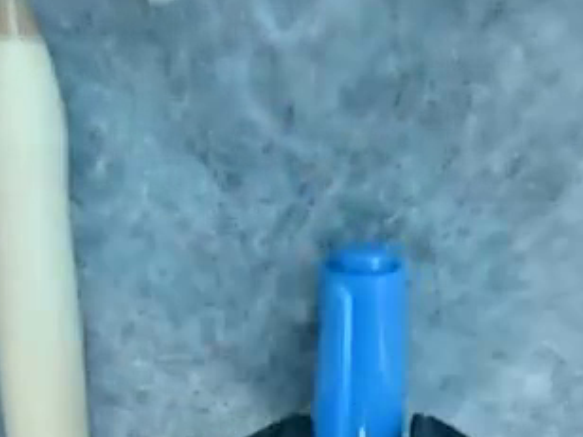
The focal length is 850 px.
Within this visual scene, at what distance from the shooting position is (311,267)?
0.123 m

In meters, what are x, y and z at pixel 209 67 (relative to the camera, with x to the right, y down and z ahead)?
(-0.011, -0.020, 0.119)

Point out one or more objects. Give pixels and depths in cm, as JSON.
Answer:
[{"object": "blue pen", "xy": [360, 326], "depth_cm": 11.4}]

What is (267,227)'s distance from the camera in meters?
0.123

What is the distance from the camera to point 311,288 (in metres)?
0.124

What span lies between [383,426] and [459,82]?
1.89 inches

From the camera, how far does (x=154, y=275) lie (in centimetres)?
12.5

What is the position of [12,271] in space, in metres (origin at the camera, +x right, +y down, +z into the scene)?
(-0.037, 0.007, 0.118)

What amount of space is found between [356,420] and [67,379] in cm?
4.2

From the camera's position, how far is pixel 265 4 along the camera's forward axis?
0.117 metres

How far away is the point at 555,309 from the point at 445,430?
0.080 ft

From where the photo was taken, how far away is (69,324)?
123 mm

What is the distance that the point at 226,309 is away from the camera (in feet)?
0.412

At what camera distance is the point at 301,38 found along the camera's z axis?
117 mm

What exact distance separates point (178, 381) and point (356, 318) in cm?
3.1
